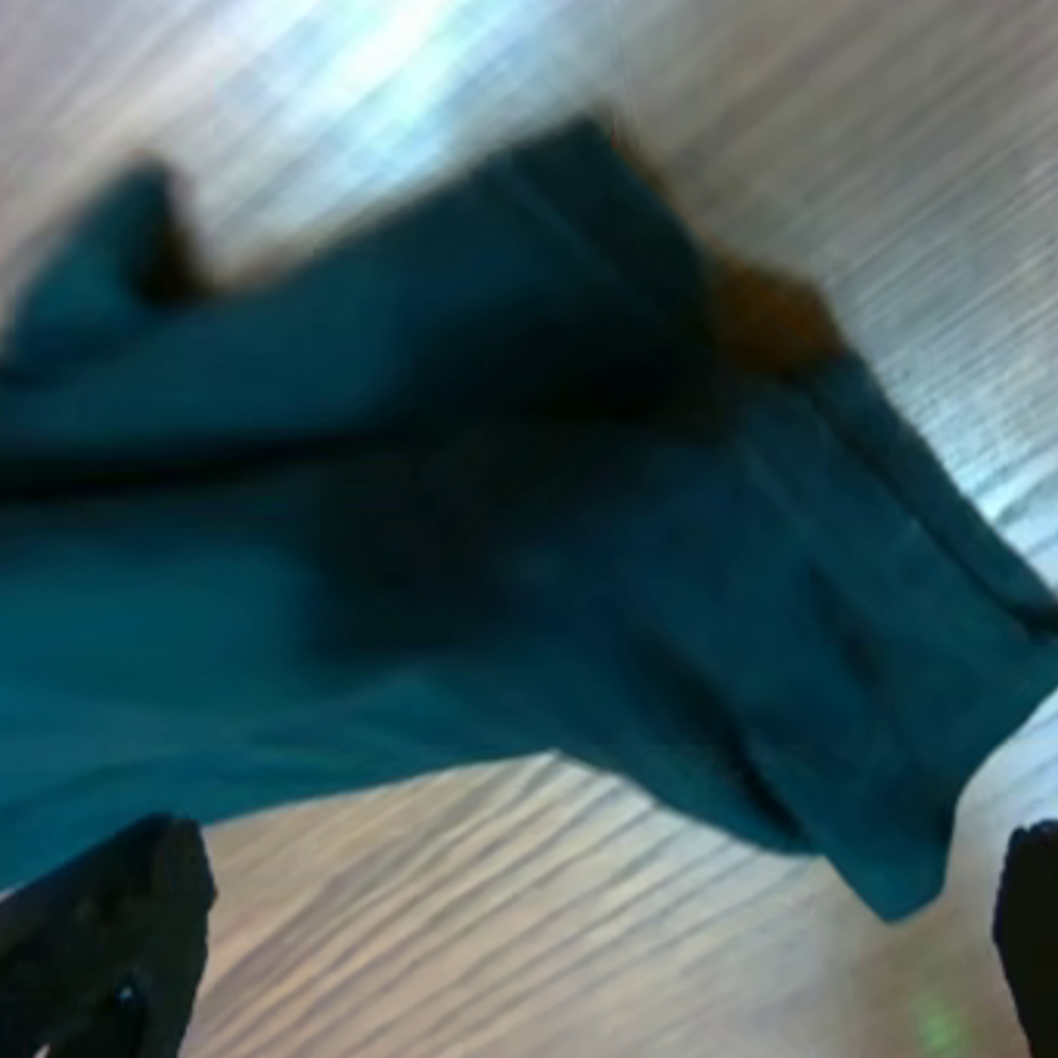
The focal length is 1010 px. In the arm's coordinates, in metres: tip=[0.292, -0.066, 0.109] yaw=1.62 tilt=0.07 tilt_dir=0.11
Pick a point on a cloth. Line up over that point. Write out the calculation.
Cloth: pixel (380, 522)
Spot straight below the gripper: (602, 396)
Gap right in the picture ≈ -0.044 m
Gap up in the picture ≈ -0.025 m
Picture right, in the arm's axes = (cos(yaw), sin(yaw)) = (cos(1.62), sin(1.62)) = (-0.049, 0.999)
Picture up, in the arm's axes = (-sin(yaw), cos(yaw)) = (-0.999, -0.049)
Move = gap right × picture right + gap up × picture up = -0.044 × (-0.049, 0.999) + (-0.025) × (-0.999, -0.049) = (0.027, -0.043) m
New position = tip + move = (0.292, -0.066) + (0.027, -0.043) = (0.319, -0.109) m
Length of the move = √(0.027² + (-0.043)²) = 0.051 m
Lined up to begin with (within 0.02 m)? 0.051 ≥ 0.02, so no
